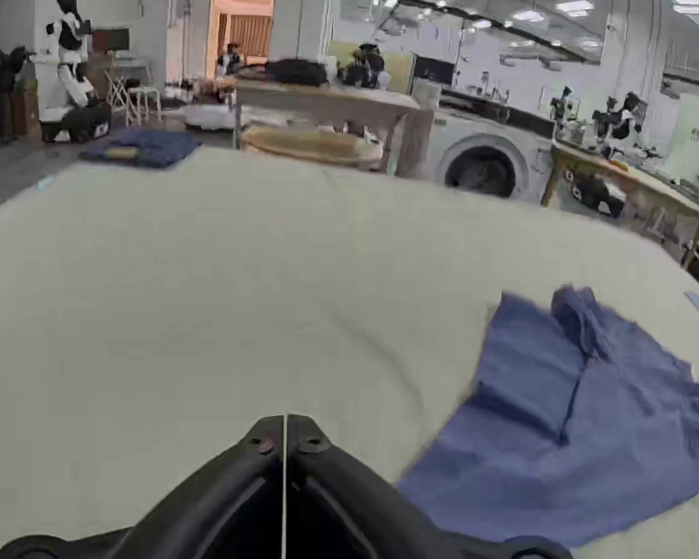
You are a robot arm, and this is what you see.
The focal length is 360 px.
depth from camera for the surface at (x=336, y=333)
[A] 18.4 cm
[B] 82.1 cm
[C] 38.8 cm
[C] 38.8 cm
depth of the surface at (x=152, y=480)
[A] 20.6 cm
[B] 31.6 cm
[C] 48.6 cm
[A] 20.6 cm
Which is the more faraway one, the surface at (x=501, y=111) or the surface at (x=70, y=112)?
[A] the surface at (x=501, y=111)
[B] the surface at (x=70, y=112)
[B] the surface at (x=70, y=112)
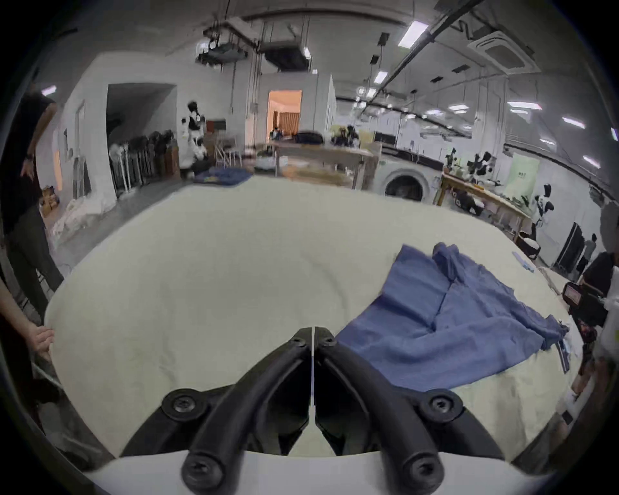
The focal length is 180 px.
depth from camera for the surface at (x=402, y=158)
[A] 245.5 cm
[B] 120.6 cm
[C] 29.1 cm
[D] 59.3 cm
[B] 120.6 cm
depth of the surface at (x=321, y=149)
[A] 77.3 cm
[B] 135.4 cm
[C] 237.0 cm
[B] 135.4 cm
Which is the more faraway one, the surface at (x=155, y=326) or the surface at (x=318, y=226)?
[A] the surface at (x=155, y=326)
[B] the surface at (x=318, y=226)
[B] the surface at (x=318, y=226)
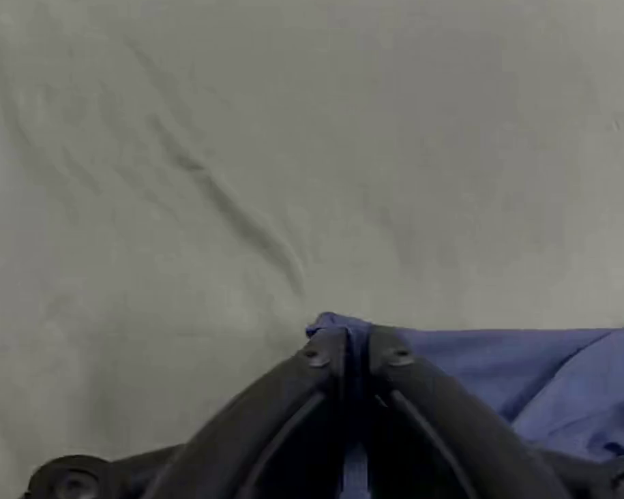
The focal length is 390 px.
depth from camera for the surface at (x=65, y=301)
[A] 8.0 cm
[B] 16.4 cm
[B] 16.4 cm
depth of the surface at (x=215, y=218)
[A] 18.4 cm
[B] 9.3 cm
[A] 18.4 cm
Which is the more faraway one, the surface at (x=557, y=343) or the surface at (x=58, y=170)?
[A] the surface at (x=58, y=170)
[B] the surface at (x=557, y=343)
[A] the surface at (x=58, y=170)
